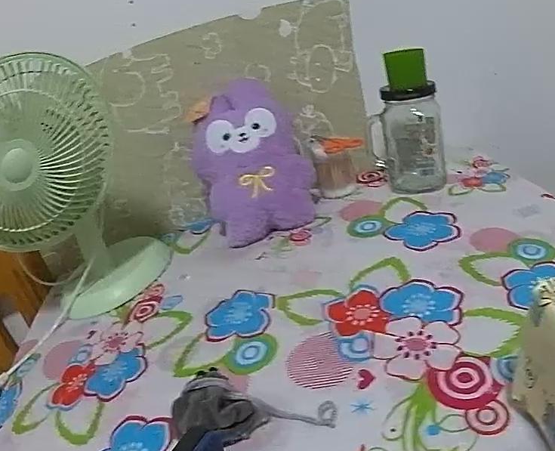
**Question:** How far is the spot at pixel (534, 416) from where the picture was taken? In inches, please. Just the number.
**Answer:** 9.0

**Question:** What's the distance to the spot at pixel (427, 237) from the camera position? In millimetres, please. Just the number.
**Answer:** 483

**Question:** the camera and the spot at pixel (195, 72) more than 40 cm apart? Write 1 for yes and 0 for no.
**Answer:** 1

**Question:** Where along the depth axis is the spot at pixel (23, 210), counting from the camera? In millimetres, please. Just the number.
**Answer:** 453

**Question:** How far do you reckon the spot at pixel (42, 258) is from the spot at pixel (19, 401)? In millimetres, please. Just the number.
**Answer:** 328

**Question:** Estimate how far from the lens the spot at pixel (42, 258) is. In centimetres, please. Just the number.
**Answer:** 71.5

